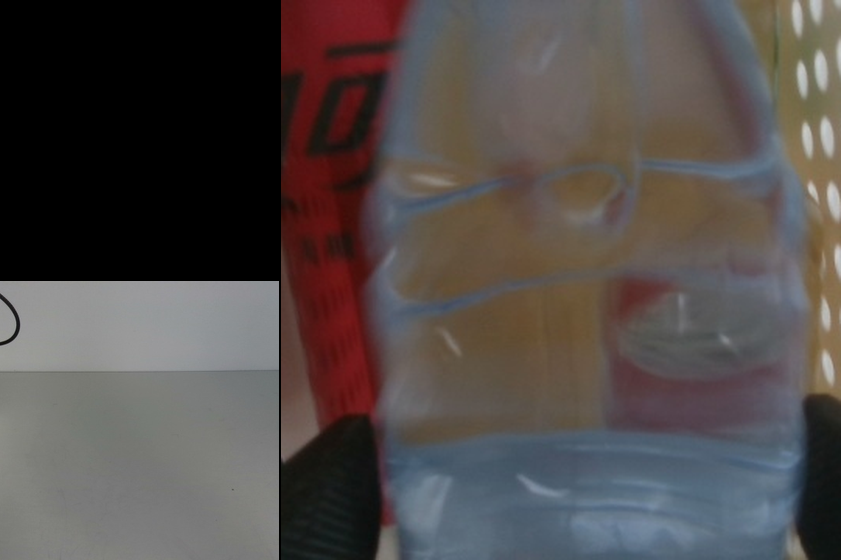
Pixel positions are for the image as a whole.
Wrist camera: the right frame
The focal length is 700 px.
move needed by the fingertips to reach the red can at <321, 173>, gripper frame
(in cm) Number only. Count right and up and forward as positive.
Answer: (-7.6, 2.8, 10.2)
